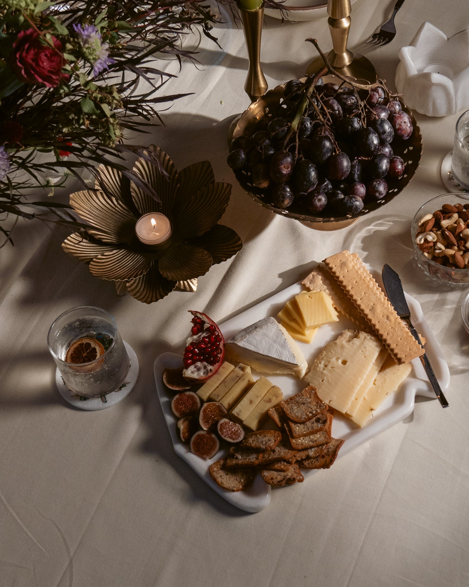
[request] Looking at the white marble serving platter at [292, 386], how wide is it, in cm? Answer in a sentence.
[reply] The white marble serving platter at [292, 386] is approximately 21.4 centimeters in width.
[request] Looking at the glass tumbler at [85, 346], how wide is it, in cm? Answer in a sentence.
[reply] The glass tumbler at [85, 346] is approximately 8.5 centimeters in width.
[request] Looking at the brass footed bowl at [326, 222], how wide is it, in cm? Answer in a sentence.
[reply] The brass footed bowl at [326, 222] is approximately 23.1 centimeters in width.
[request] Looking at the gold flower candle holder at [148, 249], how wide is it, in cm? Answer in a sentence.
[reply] The gold flower candle holder at [148, 249] is approximately 20.2 centimeters in width.
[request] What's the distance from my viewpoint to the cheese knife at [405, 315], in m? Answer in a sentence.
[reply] The range from the camera to the cheese knife at [405, 315] is 0.978 meters.
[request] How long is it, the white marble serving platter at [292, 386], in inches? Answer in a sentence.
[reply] The longest side of the white marble serving platter at [292, 386] is approximately 13.6 inches.
